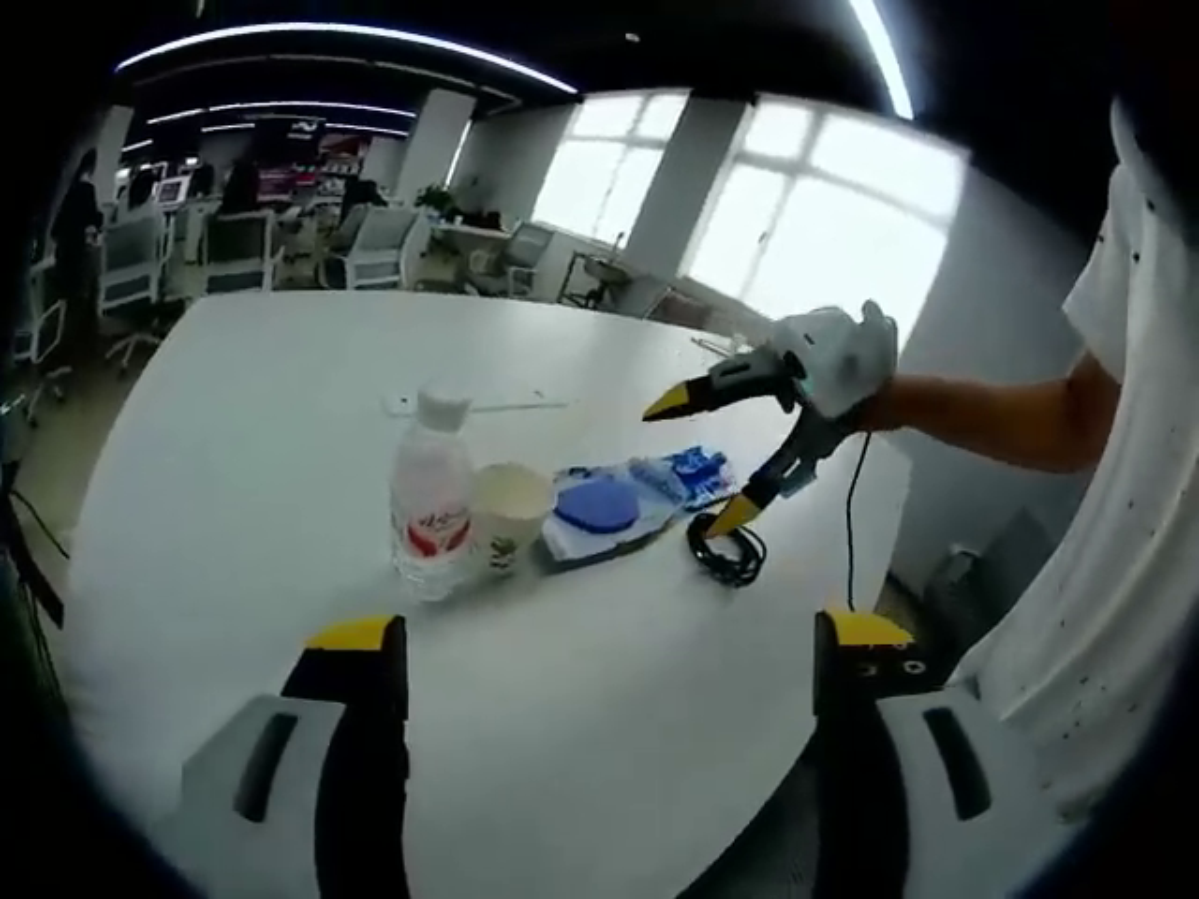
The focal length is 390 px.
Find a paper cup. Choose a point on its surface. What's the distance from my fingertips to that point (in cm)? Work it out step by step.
Where the fingertips would meet: pixel (602, 596), depth ≈ 12.4 cm
Paper cup: pixel (514, 497), depth ≈ 30.1 cm
Forward = object depth - fingertip depth = 30.1 - 12.4 = 17.7 cm
Right of the fingertips ≈ -7.2 cm
Down from the fingertips ≈ -1.0 cm
Straight-line distance = √(forward² + right² + down²) = √(17.7² + (-7.2)² + (-1.0)²) = 19.1 cm
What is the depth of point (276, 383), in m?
0.405
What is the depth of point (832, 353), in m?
0.210
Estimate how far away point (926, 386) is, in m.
0.239
